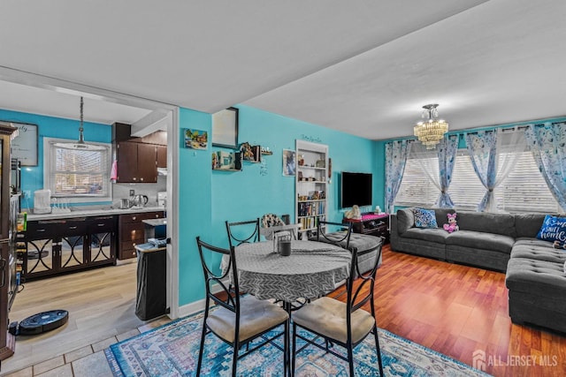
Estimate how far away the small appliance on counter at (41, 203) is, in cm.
392.4
